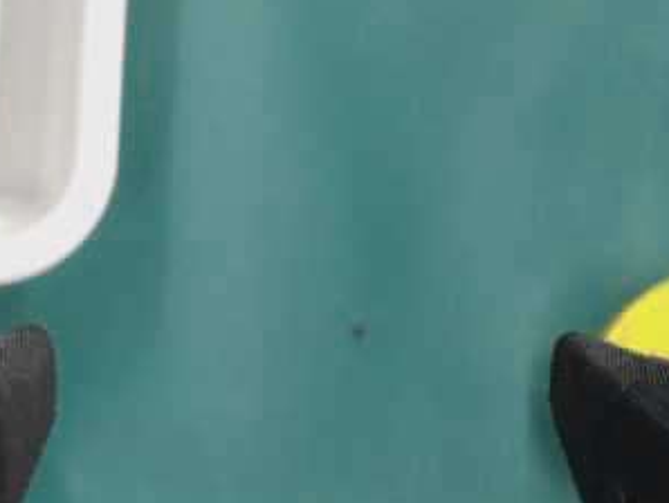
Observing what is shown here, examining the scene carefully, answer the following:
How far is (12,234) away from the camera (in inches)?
14.11

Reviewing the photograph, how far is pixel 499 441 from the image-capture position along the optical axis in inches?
15.19

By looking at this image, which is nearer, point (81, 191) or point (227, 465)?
point (81, 191)

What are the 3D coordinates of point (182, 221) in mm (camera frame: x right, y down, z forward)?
(-42, -8, 392)

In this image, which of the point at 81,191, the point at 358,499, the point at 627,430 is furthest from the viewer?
the point at 358,499

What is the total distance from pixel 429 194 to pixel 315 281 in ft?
0.130

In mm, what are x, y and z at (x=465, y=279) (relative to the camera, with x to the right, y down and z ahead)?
(36, 8, 392)

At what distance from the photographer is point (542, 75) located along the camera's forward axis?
400 millimetres

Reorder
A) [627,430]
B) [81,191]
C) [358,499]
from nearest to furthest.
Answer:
[627,430] → [81,191] → [358,499]

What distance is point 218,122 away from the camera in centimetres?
39.6

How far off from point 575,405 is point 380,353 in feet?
0.761

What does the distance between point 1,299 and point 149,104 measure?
0.068 metres

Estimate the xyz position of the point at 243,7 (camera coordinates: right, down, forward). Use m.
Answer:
(-0.025, -0.068, 0.401)

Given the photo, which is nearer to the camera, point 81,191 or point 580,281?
point 81,191

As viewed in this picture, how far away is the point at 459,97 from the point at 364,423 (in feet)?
0.307

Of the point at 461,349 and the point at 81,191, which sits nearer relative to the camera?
the point at 81,191

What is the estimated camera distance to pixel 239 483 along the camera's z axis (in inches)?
15.05

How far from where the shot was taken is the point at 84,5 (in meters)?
0.360

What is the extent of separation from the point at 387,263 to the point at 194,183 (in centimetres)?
5.8

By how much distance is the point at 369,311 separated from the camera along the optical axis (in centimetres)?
39.0

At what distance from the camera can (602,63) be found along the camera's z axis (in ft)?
1.315

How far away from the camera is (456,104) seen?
0.399m

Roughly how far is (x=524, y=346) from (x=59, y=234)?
129mm
